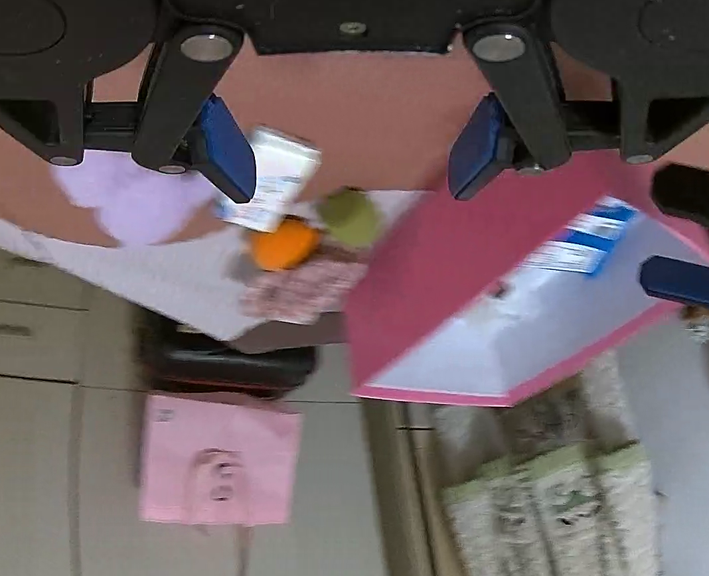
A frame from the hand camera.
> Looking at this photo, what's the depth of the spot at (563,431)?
1.599m
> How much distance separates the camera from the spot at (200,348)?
0.898m
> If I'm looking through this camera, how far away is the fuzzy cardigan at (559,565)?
0.997m
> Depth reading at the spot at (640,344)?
1.564m
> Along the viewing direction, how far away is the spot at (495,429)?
1.381m
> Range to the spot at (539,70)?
0.061m
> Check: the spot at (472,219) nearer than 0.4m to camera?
Yes
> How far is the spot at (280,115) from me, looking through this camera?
0.302m
